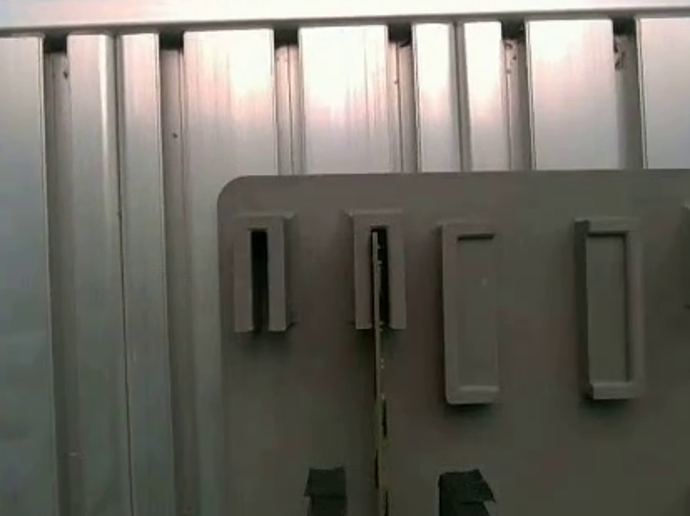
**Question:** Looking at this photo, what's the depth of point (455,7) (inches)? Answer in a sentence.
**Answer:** Looking through the camera, point (455,7) is about 9.0 inches away.

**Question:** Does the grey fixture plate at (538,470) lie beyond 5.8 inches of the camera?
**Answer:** yes

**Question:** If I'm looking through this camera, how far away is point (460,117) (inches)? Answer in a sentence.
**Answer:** Looking through the camera, point (460,117) is about 9.1 inches away.

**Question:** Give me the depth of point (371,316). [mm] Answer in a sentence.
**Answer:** The camera is separated from point (371,316) by 211 millimetres.

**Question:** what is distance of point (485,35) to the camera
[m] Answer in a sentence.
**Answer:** The distance from the camera to point (485,35) is 0.229 metres.

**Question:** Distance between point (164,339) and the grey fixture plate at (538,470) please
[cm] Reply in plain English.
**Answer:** Straight-line distance, point (164,339) to the grey fixture plate at (538,470): 13.4 centimetres.

